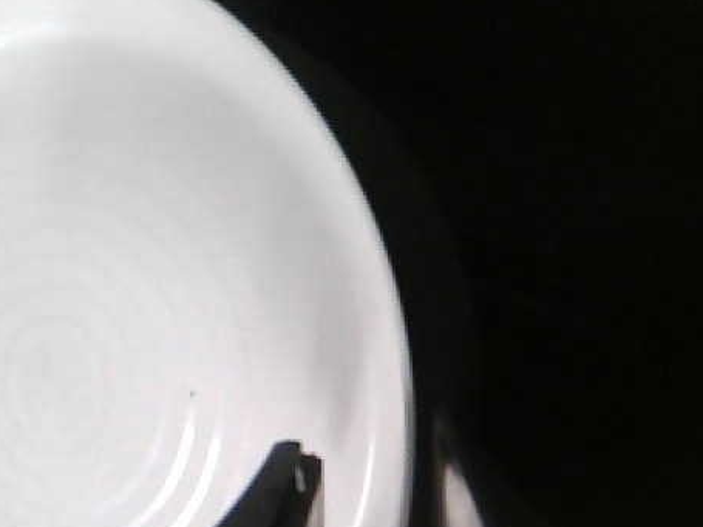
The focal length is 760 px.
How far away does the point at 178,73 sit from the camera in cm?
15.2

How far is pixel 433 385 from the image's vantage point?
0.148 m

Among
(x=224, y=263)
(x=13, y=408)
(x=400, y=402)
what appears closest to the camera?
(x=400, y=402)

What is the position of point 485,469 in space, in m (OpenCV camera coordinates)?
(0.017, 0.027, 0.098)

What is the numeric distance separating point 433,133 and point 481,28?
0.022m

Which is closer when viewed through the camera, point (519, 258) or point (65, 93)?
point (519, 258)

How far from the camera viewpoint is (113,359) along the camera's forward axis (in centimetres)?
16.9

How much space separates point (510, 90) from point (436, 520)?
8.3 cm

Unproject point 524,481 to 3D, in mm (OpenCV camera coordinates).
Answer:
(33, 41, 143)

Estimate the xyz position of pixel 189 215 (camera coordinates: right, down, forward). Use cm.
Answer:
(-3.4, -1.0, 16.1)

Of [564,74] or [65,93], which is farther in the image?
[65,93]

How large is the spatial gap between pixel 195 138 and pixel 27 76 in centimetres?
5.1

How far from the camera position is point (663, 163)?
13.7 cm

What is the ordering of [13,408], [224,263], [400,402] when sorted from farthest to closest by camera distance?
1. [13,408]
2. [224,263]
3. [400,402]

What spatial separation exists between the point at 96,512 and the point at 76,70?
0.098 meters

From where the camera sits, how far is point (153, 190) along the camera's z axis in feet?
0.541

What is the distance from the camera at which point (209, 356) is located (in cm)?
15.9

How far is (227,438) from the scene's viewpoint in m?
0.157

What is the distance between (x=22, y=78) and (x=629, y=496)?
0.512ft

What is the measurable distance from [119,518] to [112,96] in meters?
0.093

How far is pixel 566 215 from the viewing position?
5.61 inches

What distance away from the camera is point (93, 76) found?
6.58 inches

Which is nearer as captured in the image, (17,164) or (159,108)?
(159,108)
